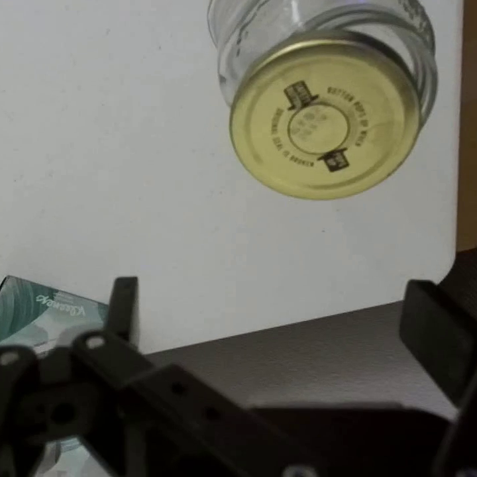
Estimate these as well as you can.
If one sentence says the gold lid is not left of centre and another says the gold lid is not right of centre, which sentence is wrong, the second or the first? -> the second
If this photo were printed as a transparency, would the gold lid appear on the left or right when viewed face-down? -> left
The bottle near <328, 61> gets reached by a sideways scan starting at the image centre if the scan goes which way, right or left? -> right
